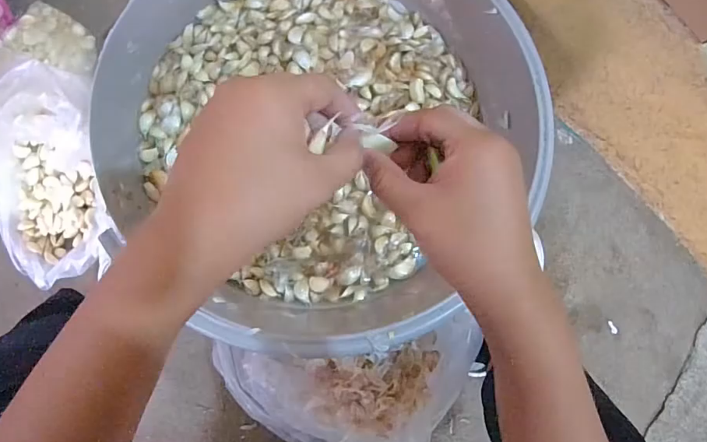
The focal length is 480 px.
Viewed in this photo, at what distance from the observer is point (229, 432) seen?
0.68m

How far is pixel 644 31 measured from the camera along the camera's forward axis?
0.51 meters

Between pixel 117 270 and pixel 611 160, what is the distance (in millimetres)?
873

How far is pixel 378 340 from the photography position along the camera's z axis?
1.716 feet

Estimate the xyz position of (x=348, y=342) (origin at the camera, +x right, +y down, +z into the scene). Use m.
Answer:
(-0.005, 0.134, 0.521)

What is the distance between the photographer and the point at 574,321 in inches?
30.98

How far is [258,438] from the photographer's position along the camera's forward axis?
691mm

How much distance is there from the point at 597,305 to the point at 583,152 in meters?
0.29

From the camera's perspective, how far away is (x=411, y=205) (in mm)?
232

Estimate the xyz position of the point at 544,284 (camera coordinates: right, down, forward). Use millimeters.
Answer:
(94, 29, 222)

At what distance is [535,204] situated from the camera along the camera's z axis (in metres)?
0.56

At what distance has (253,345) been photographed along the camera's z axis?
499 millimetres

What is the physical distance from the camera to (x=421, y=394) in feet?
1.95

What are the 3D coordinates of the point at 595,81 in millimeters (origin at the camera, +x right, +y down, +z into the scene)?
(376, -230, 667)
